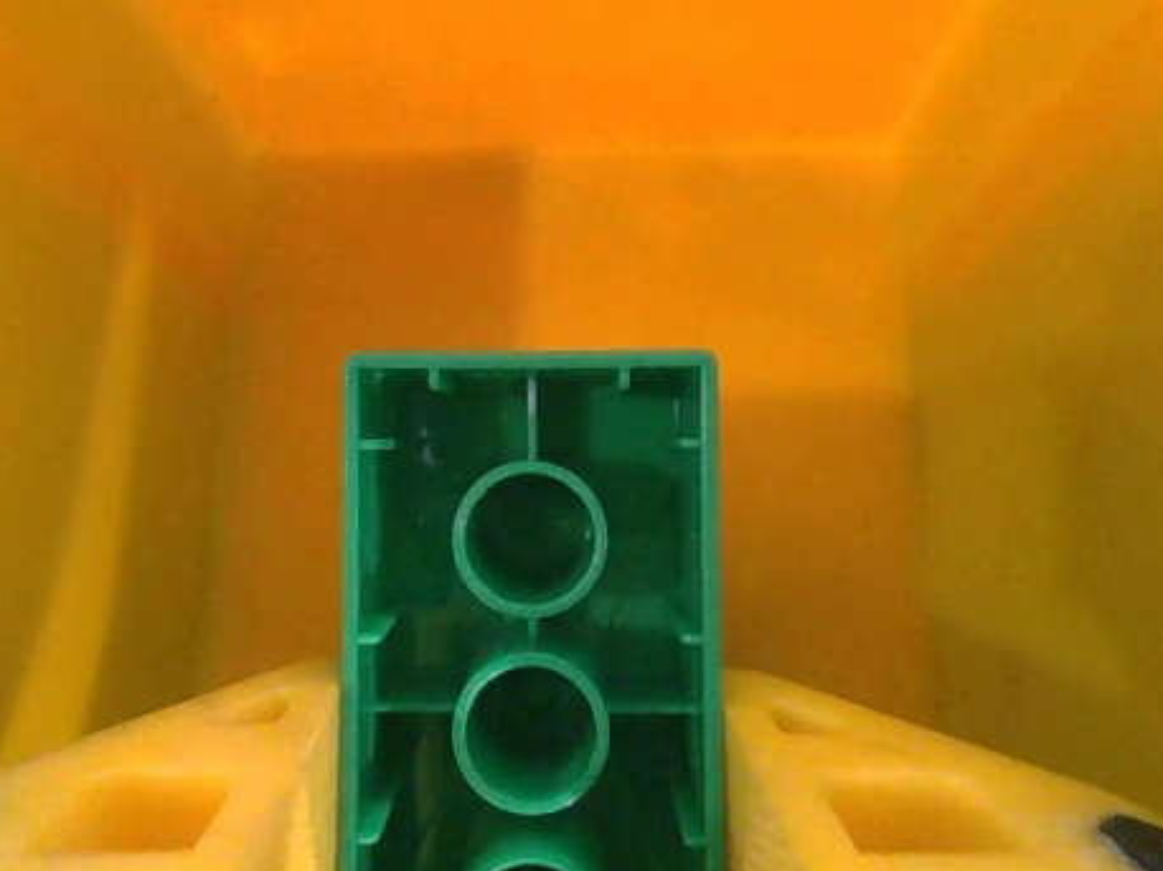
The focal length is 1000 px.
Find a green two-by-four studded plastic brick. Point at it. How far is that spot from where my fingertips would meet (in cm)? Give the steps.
Where the fingertips would meet: pixel (534, 719), depth ≈ 9.3 cm
Green two-by-four studded plastic brick: pixel (531, 669), depth ≈ 8.6 cm
Forward = object depth - fingertip depth = 8.6 - 9.3 = -0.7 cm
Right of the fingertips ≈ 0.0 cm
Down from the fingertips ≈ -0.7 cm
Total distance = sqrt(forward^2 + right^2 + down^2) = sqrt((-0.7)^2 + 0.0^2 + (-0.7)^2) = 1.0 cm
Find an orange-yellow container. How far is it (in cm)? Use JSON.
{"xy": [879, 59], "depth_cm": 12.5}
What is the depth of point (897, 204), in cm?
14.6
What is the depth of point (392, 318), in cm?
14.7
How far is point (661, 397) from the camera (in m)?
0.089
